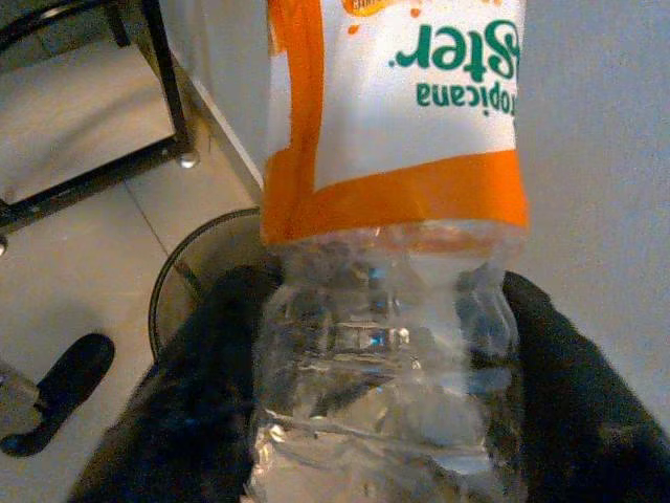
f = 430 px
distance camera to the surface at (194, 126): 83.8 cm
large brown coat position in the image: large brown coat not visible
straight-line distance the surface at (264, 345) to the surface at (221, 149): 81.5 cm
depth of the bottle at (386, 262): 7.0 cm
